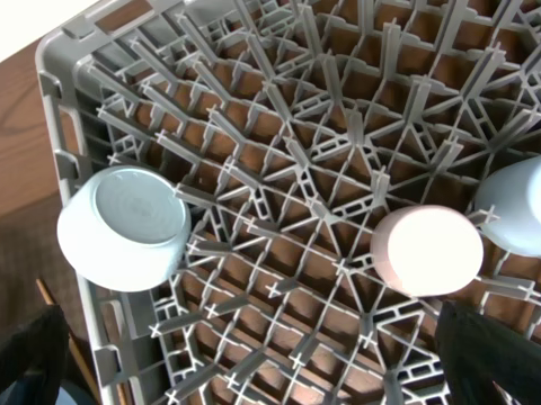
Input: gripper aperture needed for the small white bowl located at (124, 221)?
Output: 0.103m.
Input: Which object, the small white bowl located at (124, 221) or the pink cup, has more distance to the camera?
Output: The small white bowl.
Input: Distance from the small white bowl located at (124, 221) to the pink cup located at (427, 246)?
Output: 0.228m.
